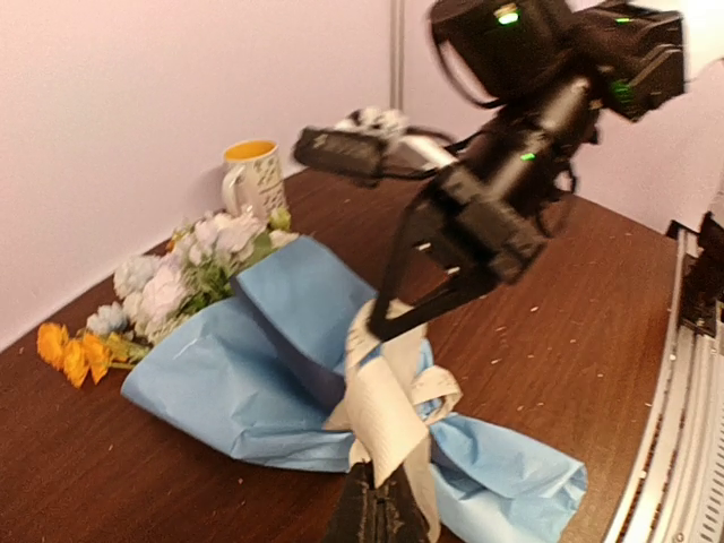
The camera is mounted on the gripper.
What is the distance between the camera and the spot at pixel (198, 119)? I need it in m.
Roughly 0.550 metres
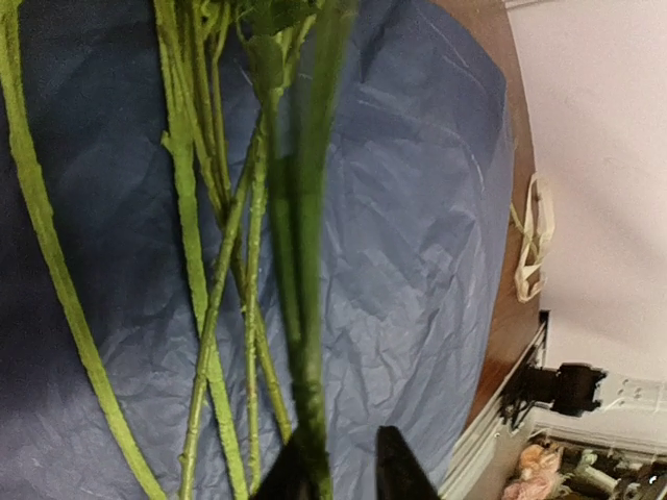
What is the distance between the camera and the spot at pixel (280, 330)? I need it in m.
Roughly 0.176 metres
